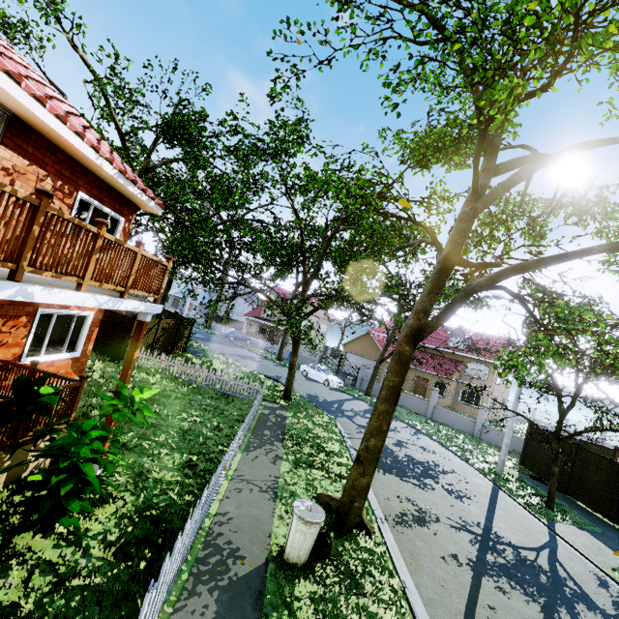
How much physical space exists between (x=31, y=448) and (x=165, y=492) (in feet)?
8.69

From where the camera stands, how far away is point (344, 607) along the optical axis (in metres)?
5.06

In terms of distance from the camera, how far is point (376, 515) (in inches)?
335

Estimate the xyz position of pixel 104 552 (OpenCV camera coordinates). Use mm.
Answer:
(-3194, 3798, 4832)

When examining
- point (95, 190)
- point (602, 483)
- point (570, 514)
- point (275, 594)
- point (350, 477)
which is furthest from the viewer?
point (602, 483)

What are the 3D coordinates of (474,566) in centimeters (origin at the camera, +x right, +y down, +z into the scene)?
(401, 624, 752)

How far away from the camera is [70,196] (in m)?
7.42

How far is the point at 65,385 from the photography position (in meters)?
6.29

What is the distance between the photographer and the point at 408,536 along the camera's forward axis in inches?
315

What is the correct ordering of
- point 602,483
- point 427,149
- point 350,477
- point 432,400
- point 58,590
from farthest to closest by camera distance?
point 432,400
point 602,483
point 427,149
point 350,477
point 58,590

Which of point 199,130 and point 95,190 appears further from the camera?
point 199,130

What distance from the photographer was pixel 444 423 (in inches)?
985

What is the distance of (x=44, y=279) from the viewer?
195 inches

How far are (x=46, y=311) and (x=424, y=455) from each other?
16095mm

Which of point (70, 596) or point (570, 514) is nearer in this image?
point (70, 596)

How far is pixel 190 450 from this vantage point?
28.5 feet

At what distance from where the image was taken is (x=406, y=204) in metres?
2.14

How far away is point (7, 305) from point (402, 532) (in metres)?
10.8

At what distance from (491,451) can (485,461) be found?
3865 mm

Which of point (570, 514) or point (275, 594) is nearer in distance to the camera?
point (275, 594)

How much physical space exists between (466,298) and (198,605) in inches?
283

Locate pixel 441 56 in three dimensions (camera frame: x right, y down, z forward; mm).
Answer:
(2898, -5551, 6793)

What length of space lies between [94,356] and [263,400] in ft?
27.4
